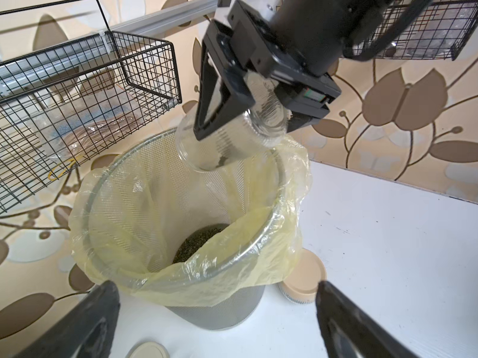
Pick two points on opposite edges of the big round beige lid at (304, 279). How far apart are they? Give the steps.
Real size ≈ 8.4 cm
Opposite edges: (291, 300), (319, 258)
Size in the image = √((319 − 291)² + (300 − 258)²) = 50 px
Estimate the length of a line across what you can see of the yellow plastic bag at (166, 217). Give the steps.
Real size ≈ 26.9 cm
Opposite edges: (71, 212), (298, 224)
Size in the image = √((298 − 71)² + (224 − 212)²) = 227 px
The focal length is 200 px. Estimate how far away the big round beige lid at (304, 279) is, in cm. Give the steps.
Depth = focal length × real size / size in the image = 200 × 8.4 / 50 = 33.6 cm
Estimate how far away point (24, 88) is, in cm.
28.9
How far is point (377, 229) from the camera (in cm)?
45.6
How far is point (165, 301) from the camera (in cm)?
17.9
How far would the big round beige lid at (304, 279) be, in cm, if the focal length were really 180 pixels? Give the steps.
Depth = focal length × real size / size in the image = 180 × 8.4 / 50 = 30.2 cm
